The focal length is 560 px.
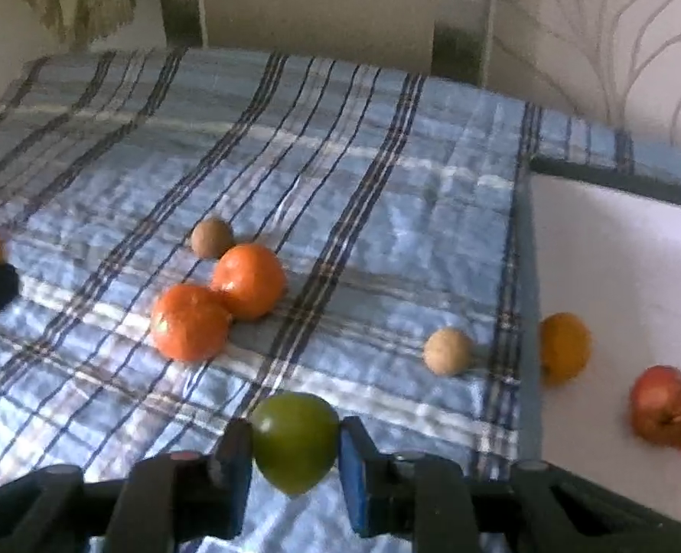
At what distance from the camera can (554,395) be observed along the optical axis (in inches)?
10.01

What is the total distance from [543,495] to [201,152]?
40.6cm

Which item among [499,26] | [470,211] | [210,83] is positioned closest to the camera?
[470,211]

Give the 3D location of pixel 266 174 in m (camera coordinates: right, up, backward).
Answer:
(-0.053, 0.075, -0.410)

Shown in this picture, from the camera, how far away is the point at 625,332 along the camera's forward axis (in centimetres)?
28.8

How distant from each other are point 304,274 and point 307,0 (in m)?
0.402

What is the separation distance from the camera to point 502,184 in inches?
16.07

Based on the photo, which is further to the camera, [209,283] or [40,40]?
[40,40]

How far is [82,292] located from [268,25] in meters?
0.437

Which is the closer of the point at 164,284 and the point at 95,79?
the point at 164,284

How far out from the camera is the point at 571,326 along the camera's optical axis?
0.824 feet

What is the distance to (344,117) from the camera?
47.0 cm

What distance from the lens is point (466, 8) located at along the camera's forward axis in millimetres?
521

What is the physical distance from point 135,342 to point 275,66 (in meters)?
0.319

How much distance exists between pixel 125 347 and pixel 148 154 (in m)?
0.212

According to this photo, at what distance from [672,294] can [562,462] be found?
0.516ft

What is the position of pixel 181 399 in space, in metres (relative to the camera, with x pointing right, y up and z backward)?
(-0.074, -0.058, -0.254)

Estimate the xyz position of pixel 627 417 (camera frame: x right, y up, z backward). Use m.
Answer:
(0.140, -0.066, -0.244)

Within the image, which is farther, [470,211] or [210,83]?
[210,83]

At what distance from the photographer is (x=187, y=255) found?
0.337 meters

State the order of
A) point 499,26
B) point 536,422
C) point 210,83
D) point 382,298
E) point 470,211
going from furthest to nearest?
point 499,26 → point 210,83 → point 470,211 → point 382,298 → point 536,422

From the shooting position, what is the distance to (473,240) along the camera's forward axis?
35.3 cm

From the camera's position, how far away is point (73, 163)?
0.428 metres
